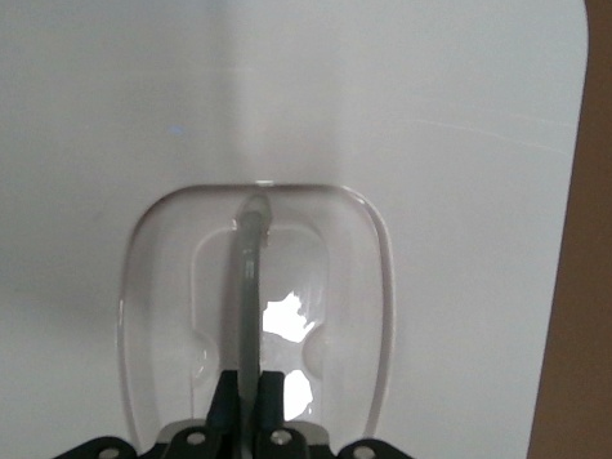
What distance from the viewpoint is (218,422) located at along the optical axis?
0.128m

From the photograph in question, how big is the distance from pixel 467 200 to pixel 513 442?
0.385 feet

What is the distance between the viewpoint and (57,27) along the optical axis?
0.143m

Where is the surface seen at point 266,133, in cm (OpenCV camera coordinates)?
(-1.4, -3.3, 17.3)

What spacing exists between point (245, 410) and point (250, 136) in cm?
9.0

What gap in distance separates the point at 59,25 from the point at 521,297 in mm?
191

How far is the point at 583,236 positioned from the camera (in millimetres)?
365

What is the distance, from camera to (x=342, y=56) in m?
0.164

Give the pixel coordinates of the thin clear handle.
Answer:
(249, 290)

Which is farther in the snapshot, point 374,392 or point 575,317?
point 575,317

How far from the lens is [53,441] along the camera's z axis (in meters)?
0.186

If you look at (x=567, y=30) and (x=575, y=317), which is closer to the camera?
(x=567, y=30)

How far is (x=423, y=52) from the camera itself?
168mm

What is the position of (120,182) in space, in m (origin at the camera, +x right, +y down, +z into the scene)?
(-0.063, -0.016, 0.167)

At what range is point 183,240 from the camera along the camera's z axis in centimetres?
18.0

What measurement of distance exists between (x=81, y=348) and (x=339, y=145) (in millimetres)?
120

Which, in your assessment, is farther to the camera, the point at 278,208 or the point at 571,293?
the point at 571,293

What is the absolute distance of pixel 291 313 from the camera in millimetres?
195
